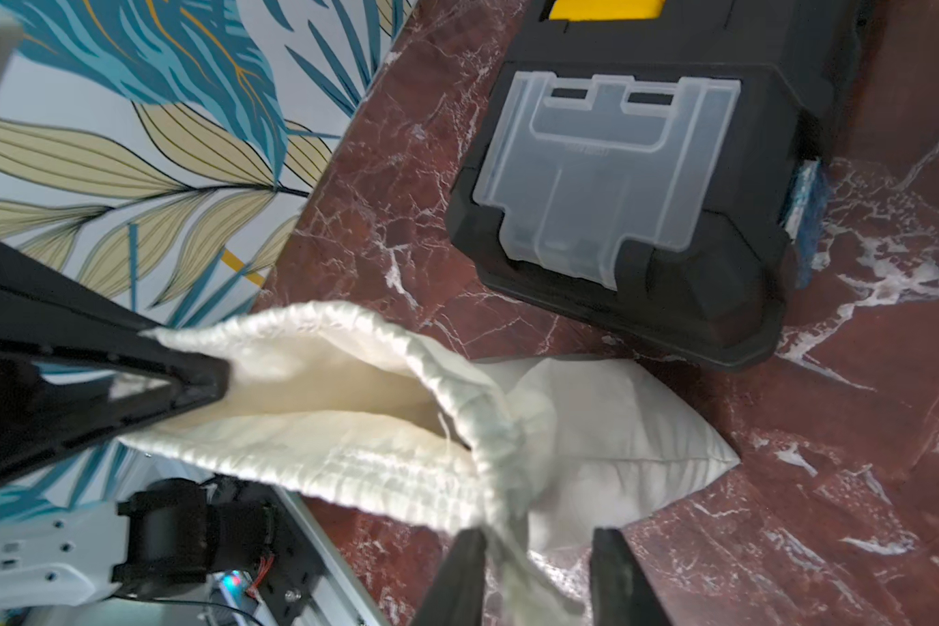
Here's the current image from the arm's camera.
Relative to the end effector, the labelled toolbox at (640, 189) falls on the right.
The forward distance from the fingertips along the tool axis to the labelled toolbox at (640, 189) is 16 cm.
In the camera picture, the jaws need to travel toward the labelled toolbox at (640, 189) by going up.
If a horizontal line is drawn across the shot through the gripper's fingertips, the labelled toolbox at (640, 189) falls above it.
